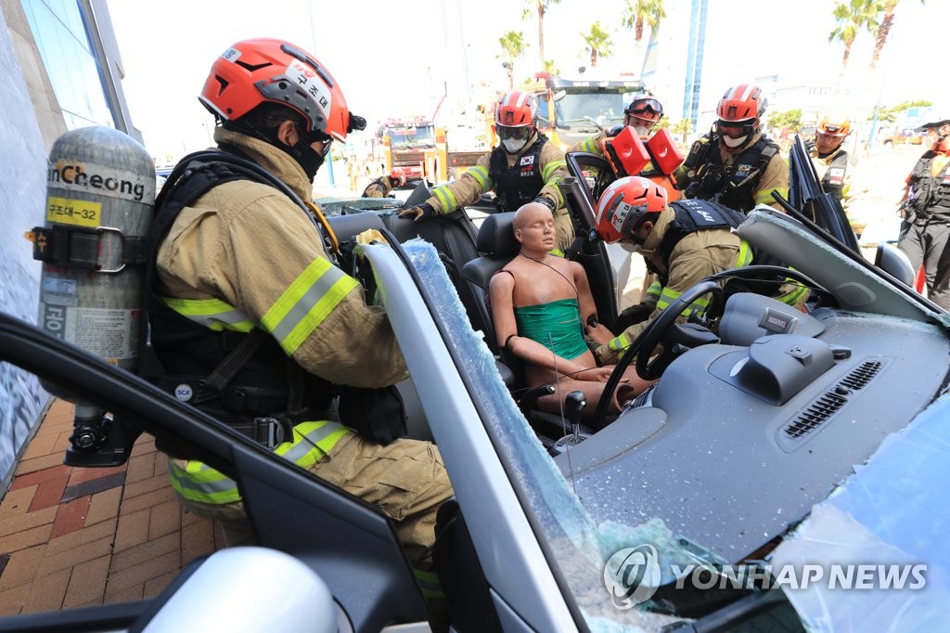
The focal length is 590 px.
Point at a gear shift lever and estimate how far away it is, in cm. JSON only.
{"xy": [574, 420], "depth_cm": 137.9}
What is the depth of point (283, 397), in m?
1.223
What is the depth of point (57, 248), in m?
1.038
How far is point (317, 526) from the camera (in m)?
0.861
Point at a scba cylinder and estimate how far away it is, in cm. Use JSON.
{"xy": [96, 242], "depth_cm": 105.7}
